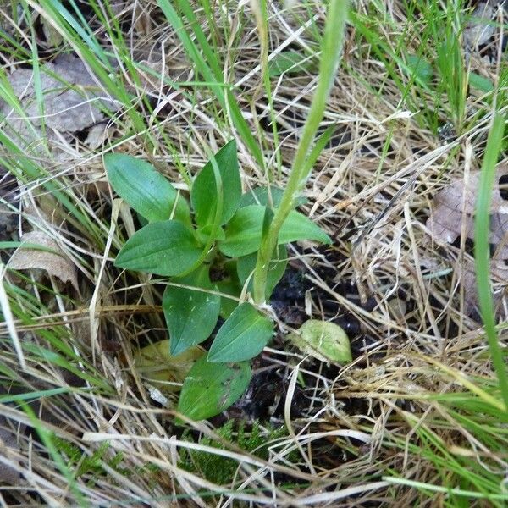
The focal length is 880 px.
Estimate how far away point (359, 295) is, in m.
0.29
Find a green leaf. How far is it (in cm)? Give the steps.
Location: (253, 231)
Edge pixels: (226, 234), (322, 229)
Apparent size = sqrt((322 - 226)**2 + (234 - 229)**2) = 96 px
True size ~ 2.9 cm
Depth = focal length * true size / apparent size = 880 * 2.9 / 96 = 26.6 cm
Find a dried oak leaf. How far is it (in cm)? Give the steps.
Location: (44, 258)
Edge pixels: (19, 247), (75, 273)
Apparent size = sqrt((75 - 19)**2 + (273 - 247)**2) = 62 px
True size ~ 2.0 cm
Depth = focal length * true size / apparent size = 880 * 2.0 / 62 = 28.4 cm
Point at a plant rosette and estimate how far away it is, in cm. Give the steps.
Location: (203, 255)
Edge pixels: (198, 173), (234, 402)
Apparent size = sqrt((234 - 198)**2 + (402 - 173)**2) = 232 px
True size ~ 7.0 cm
Depth = focal length * true size / apparent size = 880 * 7.0 / 232 = 26.6 cm
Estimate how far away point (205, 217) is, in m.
0.27
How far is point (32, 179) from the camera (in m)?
0.28
